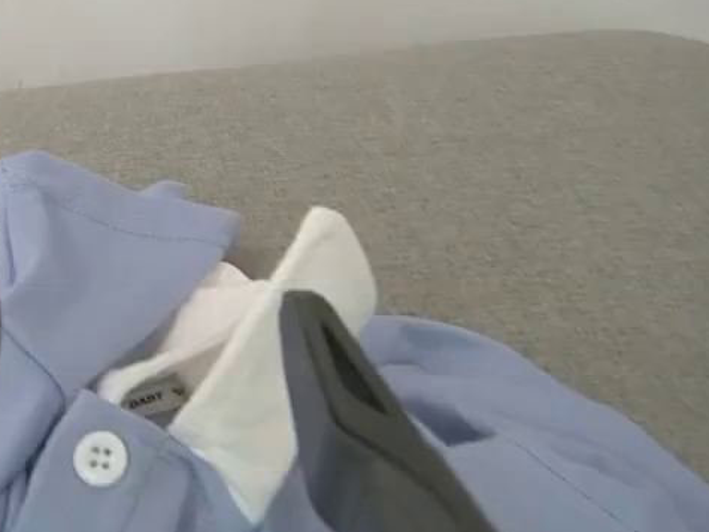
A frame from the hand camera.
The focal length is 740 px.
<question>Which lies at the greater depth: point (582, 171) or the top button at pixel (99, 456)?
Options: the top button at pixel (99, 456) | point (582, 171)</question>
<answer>point (582, 171)</answer>
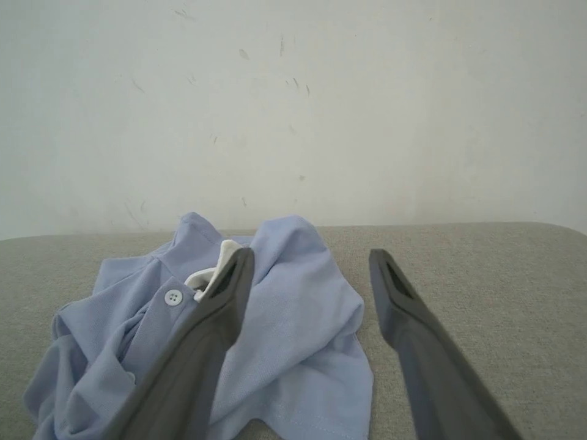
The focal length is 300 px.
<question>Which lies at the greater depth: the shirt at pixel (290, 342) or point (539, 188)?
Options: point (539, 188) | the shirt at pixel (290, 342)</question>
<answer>point (539, 188)</answer>
